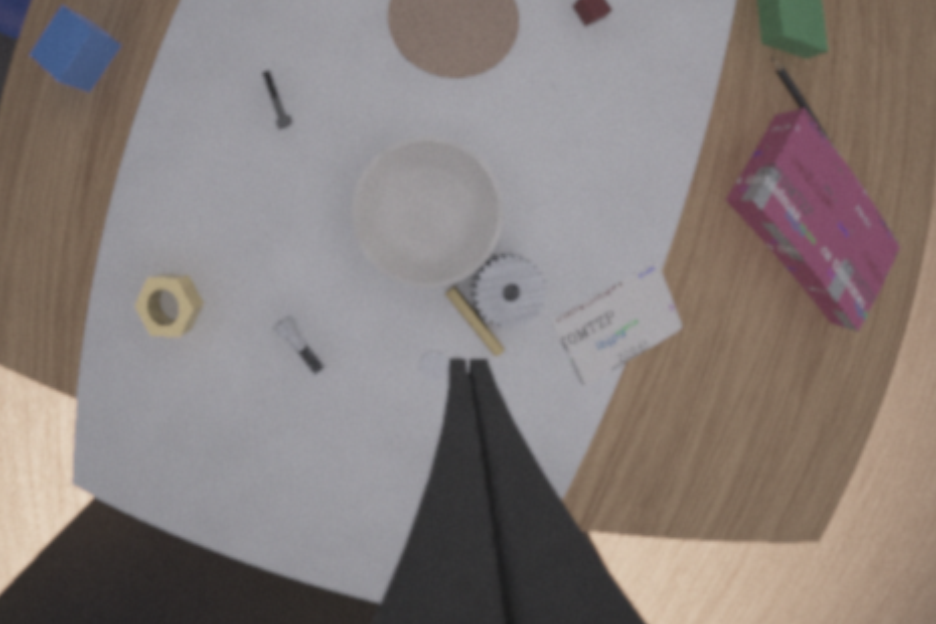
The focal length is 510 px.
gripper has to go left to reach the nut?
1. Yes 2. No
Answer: 1. Yes
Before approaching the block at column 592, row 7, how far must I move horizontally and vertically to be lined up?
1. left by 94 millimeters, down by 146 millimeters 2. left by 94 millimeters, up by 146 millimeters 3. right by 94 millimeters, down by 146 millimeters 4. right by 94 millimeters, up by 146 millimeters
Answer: 4. right by 94 millimeters, up by 146 millimeters
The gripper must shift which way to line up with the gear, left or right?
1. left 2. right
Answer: 2. right
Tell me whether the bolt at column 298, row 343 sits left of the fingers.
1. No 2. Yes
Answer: 2. Yes
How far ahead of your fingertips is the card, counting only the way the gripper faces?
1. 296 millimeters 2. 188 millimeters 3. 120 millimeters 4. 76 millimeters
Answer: 2. 188 millimeters
